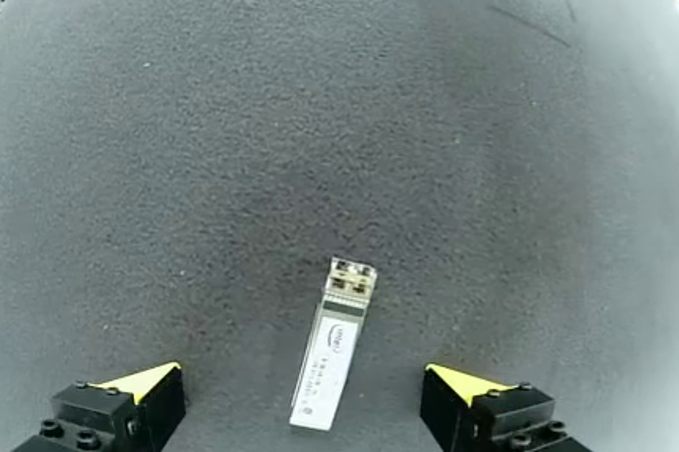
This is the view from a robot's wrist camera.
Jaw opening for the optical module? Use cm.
around 1.4 centimeters
